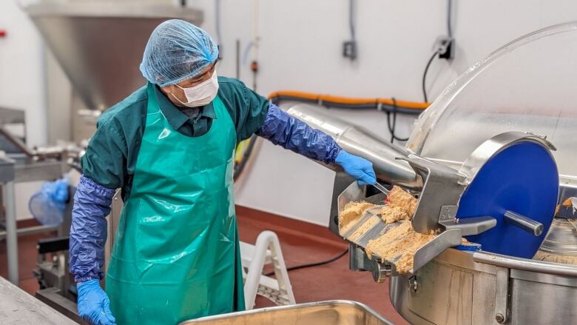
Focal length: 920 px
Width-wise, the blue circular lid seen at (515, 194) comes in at 0.45 metres.
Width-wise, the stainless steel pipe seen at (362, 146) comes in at 0.22 metres.
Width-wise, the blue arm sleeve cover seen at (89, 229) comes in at 0.15 metres.
